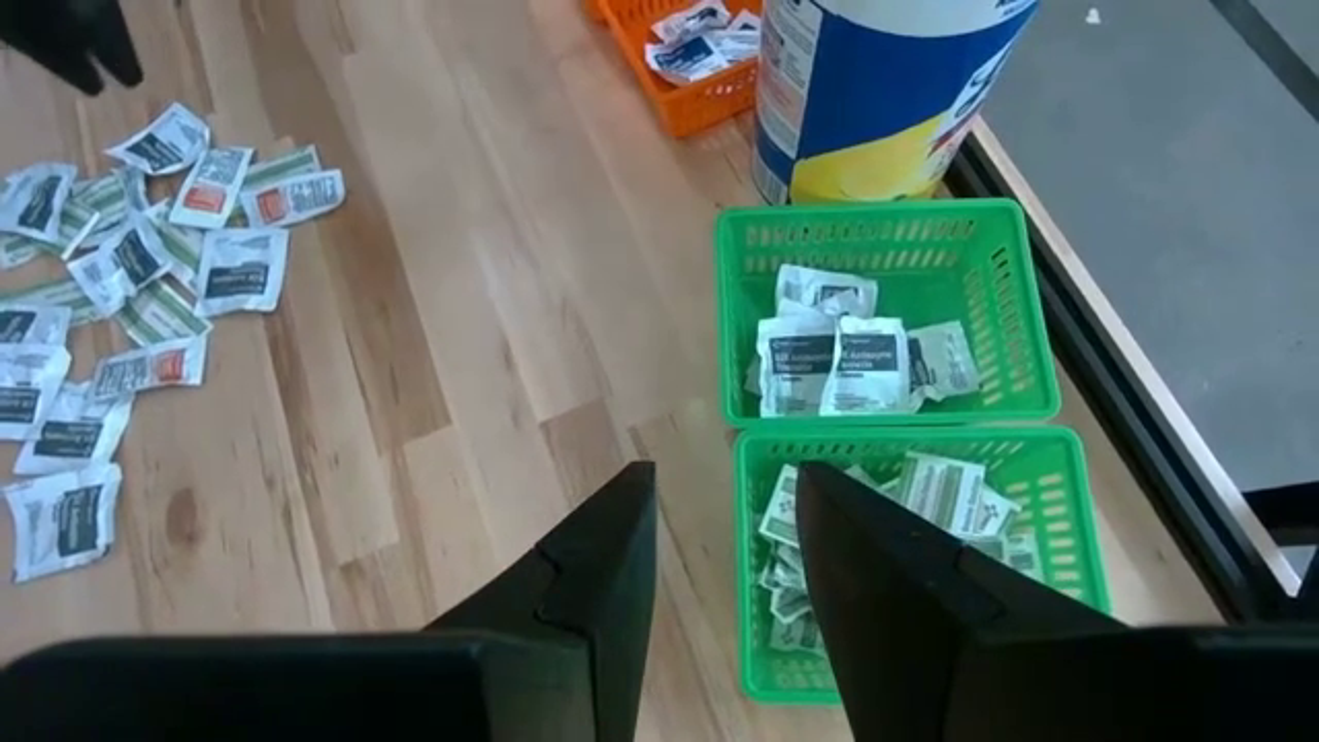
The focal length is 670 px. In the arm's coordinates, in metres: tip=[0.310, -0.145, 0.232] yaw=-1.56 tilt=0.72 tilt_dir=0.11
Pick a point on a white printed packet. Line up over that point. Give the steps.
White printed packet: at (62, 503)
Going straight down, the gripper lands at: (731, 574)
Error right in the picture ≈ -0.362 m
Error up in the picture ≈ 0.034 m
Picture right, in the arm's axes = (cos(yaw), sin(yaw)) = (cos(-1.56), sin(-1.56)) = (0.011, -1.000)
Picture up, in the arm's axes = (-sin(yaw), cos(yaw)) = (1.000, 0.011)
Move = error right * picture right + error up * picture up = -0.362 * (0.011, -1.000) + 0.034 * (1.000, 0.011) = (0.030, 0.362) m
Target = tip + move = (0.310, -0.145) + (0.030, 0.362) = (0.340, 0.217) m
Distance to move = sqrt(0.030^2 + 0.362^2) = 0.363 m
Lined up before the move (within 0.02 m)? 0.363 >= 0.02, so no
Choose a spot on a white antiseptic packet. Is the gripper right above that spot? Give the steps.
White antiseptic packet: at (244, 254)
Going straight down, the gripper lands at: (731, 574)
Error right in the picture ≈ -0.291 m
Error up in the picture ≈ 0.183 m
Picture right, in the arm's axes = (cos(yaw), sin(yaw)) = (cos(-1.56), sin(-1.56)) = (0.011, -1.000)
Picture up, in the arm's axes = (-sin(yaw), cos(yaw)) = (1.000, 0.011)
Move = error right * picture right + error up * picture up = -0.291 * (0.011, -1.000) + 0.183 * (1.000, 0.011) = (0.180, 0.293) m
Target = tip + move = (0.310, -0.145) + (0.180, 0.293) = (0.490, 0.148) m
Distance to move = sqrt(0.180^2 + 0.293^2) = 0.344 m
Lined up (within 0.02 m)? 0.344 >= 0.02, so no
